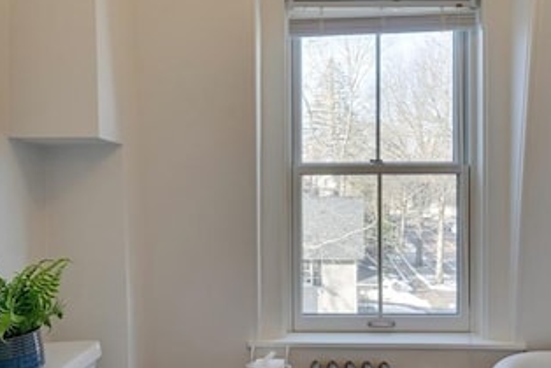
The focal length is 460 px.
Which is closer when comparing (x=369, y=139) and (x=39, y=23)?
(x=39, y=23)

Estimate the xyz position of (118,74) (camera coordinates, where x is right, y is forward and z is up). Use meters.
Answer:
(-0.52, 1.57, 0.37)

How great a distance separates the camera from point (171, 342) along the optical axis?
5.99 ft

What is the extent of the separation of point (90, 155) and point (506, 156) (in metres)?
1.57

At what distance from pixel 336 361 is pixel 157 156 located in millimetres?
1047

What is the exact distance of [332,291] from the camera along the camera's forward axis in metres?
1.96

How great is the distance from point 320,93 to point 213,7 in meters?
0.55

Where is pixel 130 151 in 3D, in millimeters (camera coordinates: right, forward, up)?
(-510, 1674, 120)

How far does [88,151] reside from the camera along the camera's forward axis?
1610 mm

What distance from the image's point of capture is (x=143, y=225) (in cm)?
176

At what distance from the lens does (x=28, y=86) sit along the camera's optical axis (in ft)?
4.71

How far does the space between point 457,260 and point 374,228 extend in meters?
0.37

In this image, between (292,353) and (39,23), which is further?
(292,353)

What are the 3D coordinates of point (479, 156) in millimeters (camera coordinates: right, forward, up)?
(837, 1837, 114)

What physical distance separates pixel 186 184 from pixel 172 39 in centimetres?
54

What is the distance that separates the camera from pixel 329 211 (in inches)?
76.5

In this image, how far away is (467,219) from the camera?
1.90m

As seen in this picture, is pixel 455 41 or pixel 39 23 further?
pixel 455 41

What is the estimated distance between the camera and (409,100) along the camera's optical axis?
1.89 m

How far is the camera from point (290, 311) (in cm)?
195

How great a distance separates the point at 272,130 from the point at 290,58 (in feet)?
1.03
